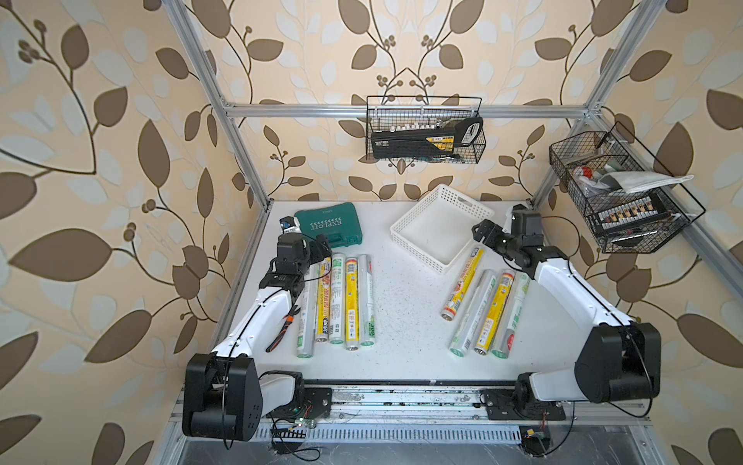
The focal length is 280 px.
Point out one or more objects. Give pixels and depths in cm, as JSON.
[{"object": "socket bit set tray", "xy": [648, 209], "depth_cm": 66.0}, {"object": "black yellow tool in basket", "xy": [443, 138], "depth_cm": 82.3}, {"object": "white folded paper", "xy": [630, 182], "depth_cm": 64.6}, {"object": "green white roll", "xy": [510, 316], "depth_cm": 86.5}, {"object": "aluminium base rail", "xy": [348, 404], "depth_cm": 76.3}, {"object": "horizontal aluminium frame bar", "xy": [230, 111], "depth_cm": 92.9}]
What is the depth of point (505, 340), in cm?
82.2
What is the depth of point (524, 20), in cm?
75.5
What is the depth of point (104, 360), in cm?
57.2
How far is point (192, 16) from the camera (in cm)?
75.9
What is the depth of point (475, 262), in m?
1.001
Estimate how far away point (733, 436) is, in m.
0.561
